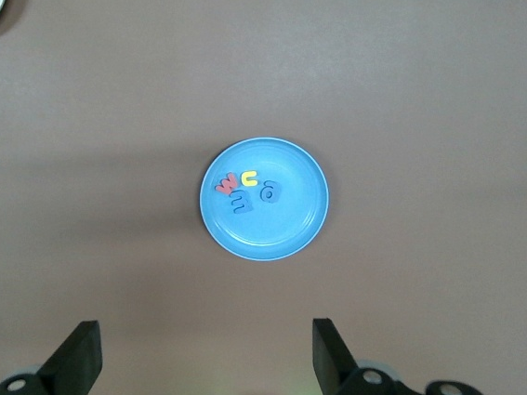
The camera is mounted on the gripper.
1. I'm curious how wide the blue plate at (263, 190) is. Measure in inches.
7.8 in.
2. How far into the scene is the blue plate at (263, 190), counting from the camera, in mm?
567 mm.
